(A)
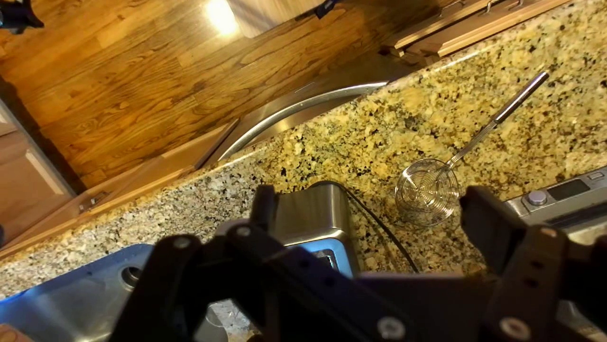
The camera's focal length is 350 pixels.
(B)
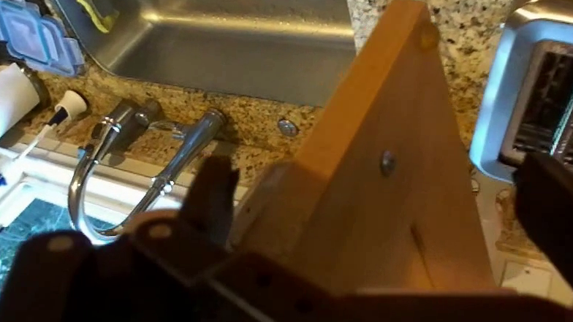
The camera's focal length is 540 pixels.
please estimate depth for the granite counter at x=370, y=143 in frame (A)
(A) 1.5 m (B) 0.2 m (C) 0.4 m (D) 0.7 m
D
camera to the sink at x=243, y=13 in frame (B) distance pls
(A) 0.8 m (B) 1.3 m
B
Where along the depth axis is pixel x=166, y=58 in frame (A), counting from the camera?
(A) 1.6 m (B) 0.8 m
A
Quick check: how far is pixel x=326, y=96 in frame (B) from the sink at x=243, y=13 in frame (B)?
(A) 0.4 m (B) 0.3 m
A
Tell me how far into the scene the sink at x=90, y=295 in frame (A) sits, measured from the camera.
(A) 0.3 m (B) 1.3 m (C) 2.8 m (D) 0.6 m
B
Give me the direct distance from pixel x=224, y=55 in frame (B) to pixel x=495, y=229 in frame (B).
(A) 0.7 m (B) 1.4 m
A
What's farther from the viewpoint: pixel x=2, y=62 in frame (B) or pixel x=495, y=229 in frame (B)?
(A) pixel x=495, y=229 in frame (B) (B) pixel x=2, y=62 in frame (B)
B
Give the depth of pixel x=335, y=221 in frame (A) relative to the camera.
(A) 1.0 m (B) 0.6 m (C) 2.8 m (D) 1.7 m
B
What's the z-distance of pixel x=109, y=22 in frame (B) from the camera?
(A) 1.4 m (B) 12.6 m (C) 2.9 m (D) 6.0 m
A
